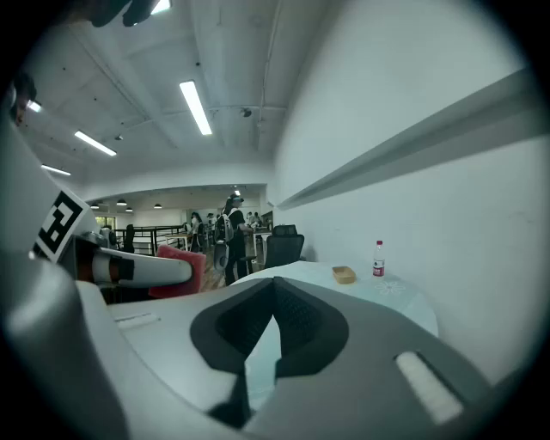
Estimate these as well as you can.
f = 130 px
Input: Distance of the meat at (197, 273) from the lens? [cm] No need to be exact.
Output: roughly 14 cm
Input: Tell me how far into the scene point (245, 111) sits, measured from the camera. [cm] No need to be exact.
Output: roughly 174 cm
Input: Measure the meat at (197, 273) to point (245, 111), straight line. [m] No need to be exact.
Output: roughly 2.44 m
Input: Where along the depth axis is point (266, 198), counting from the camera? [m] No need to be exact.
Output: roughly 3.40 m
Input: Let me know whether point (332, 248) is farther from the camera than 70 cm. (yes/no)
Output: yes
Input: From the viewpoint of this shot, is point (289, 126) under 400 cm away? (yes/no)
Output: yes
